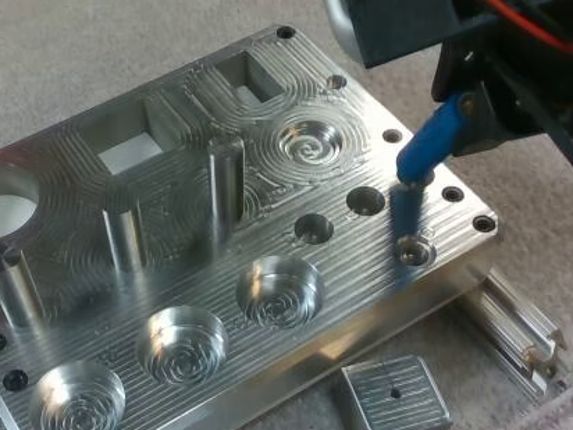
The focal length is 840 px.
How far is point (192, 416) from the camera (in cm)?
35.8
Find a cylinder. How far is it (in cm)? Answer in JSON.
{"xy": [10, 280], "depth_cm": 35.0}
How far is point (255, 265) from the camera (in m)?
0.394
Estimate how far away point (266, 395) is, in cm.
38.0
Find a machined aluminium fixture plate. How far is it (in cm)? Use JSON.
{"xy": [205, 256], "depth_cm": 39.7}
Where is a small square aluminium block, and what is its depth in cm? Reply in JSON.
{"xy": [397, 416], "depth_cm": 38.1}
